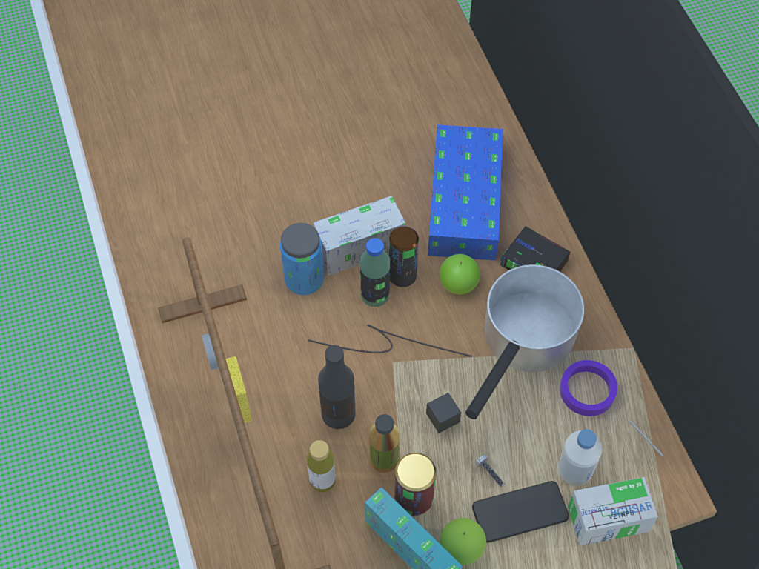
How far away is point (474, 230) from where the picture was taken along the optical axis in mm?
2221

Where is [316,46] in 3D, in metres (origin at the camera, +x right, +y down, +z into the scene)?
(-0.133, -0.504, 2.544)

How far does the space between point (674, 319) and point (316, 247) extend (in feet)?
2.796

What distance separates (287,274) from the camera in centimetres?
218.7

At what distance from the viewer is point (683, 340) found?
251.8cm

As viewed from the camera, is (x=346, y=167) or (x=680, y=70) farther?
(x=346, y=167)

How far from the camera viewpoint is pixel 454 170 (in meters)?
2.291

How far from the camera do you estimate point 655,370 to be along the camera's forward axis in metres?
2.721

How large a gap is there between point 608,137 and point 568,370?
0.681 m

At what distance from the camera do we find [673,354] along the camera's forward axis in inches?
102.10

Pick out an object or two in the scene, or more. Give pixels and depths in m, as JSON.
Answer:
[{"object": "box", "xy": [466, 193], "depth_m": 2.264}, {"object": "bottle", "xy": [375, 274], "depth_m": 2.122}]

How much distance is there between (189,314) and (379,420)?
0.470 meters

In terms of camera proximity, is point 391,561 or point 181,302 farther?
point 181,302

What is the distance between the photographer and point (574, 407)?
209.7 centimetres

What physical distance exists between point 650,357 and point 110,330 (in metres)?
1.440

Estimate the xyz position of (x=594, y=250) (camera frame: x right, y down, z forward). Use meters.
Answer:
(0.514, -0.083, 2.882)

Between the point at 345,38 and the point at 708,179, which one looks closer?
the point at 708,179

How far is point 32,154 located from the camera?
11.647ft
